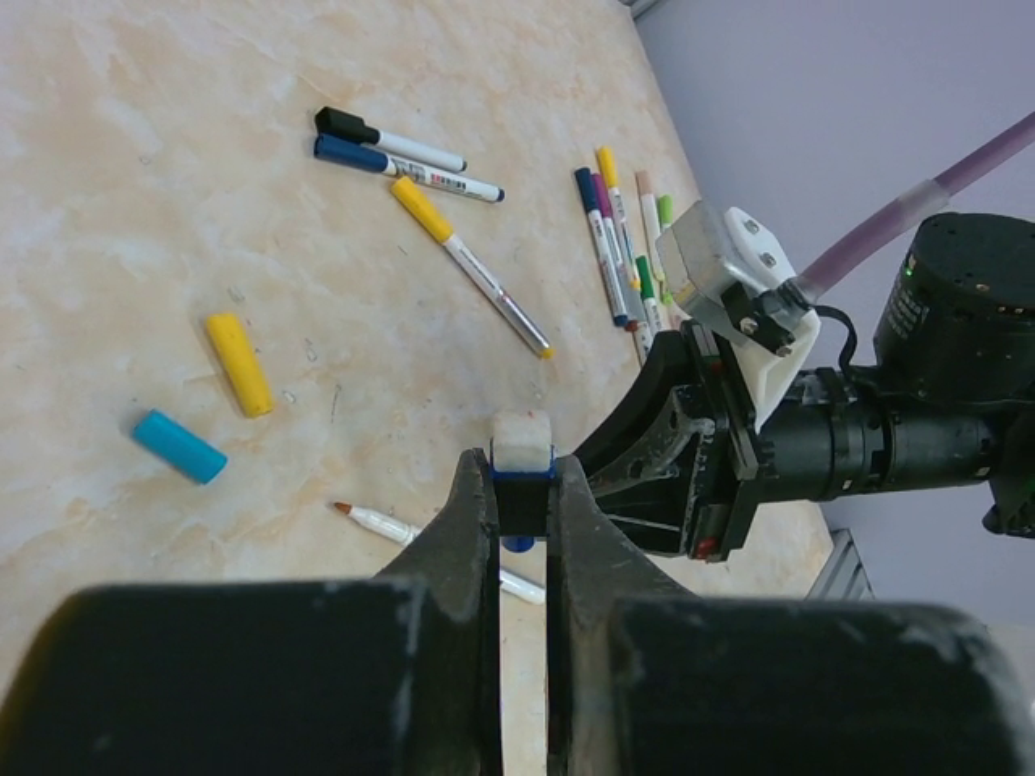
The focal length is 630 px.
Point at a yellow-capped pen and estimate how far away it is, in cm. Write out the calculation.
Pixel: (405, 189)
Edge pixels: (396, 181), (552, 355)
Size in pixels = √((552 - 396)² + (355 - 181)²) = 234 px
True size ≈ 14.0 cm
Depth = focal length · true size / size in pixels = 630 · 14.0 / 234 = 37.7 cm
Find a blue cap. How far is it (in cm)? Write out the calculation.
Pixel: (332, 149)
Edge pixels: (314, 144), (385, 166)
Size in pixels = √((385 - 314)² + (166 - 144)²) = 74 px
True size ≈ 4.0 cm
Depth = focal length · true size / size in pixels = 630 · 4.0 / 74 = 34.1 cm
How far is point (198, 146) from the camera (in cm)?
26.9
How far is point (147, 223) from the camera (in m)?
0.242
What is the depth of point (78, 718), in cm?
3.0
